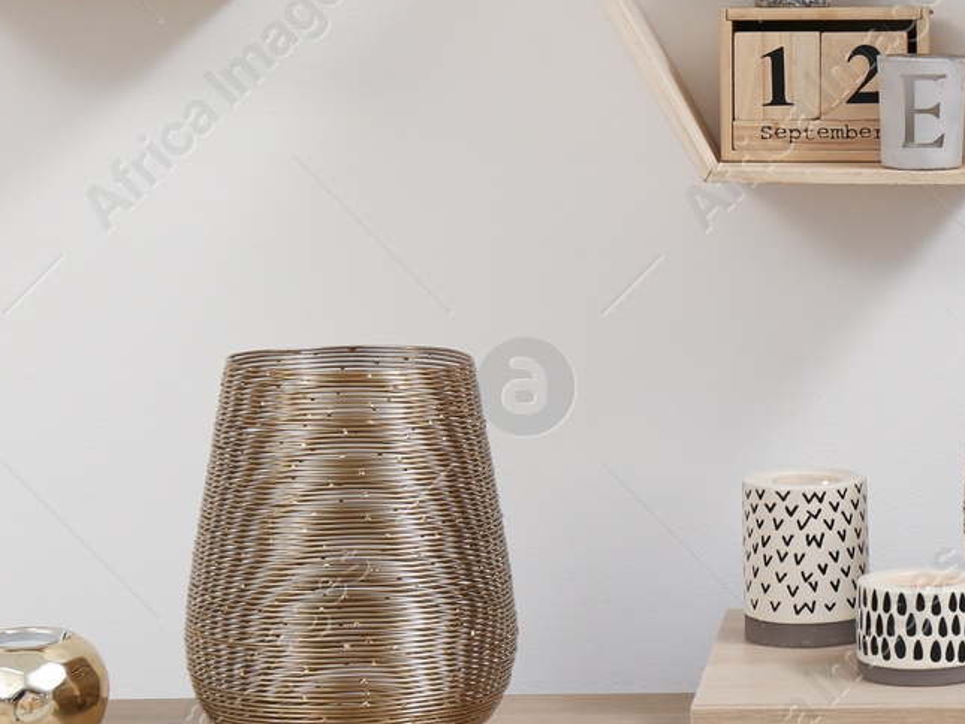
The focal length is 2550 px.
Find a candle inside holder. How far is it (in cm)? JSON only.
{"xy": [802, 558], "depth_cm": 134.8}
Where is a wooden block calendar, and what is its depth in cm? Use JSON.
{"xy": [808, 80], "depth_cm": 140.7}
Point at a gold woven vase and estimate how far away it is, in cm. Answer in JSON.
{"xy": [350, 560], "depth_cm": 124.9}
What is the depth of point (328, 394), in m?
1.26
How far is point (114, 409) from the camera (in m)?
1.50
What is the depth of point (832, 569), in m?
1.35
